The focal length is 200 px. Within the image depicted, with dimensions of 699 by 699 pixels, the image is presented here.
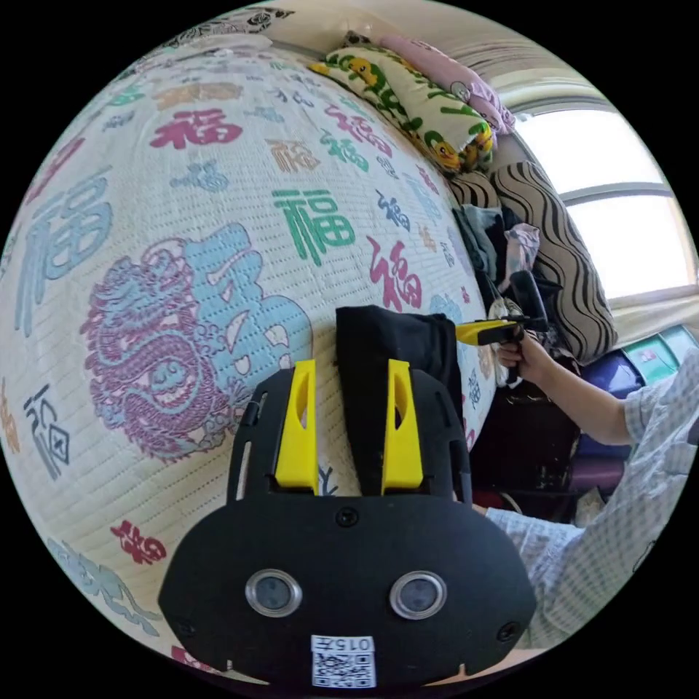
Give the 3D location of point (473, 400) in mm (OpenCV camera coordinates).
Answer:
(275, 99, 410)

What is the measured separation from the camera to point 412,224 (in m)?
0.322

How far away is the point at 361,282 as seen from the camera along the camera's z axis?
21.9 cm

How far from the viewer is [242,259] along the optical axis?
0.466 ft

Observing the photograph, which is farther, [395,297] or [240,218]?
[395,297]

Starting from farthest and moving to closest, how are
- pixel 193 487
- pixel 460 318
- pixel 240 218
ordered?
1. pixel 460 318
2. pixel 240 218
3. pixel 193 487

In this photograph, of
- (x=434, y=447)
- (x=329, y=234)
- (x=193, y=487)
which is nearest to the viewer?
(x=434, y=447)

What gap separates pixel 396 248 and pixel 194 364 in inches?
11.28

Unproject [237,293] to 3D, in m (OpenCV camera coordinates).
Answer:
(-0.088, -0.049, 0.138)

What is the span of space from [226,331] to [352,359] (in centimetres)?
10.3

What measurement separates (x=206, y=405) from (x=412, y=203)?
1.561 ft

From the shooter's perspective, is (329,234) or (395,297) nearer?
(329,234)

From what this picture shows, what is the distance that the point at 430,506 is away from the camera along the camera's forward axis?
0.154ft

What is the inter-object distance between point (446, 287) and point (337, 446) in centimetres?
35.8

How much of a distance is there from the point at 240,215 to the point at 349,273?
125 mm

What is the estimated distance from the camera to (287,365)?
6.16 inches

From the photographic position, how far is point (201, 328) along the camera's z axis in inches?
4.71

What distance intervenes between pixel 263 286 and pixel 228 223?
0.070 m

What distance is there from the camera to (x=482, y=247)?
554 mm

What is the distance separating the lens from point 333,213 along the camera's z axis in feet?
0.678

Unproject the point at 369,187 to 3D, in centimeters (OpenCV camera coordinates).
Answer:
(2.8, -27.1, 26.0)

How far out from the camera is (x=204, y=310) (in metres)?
0.122
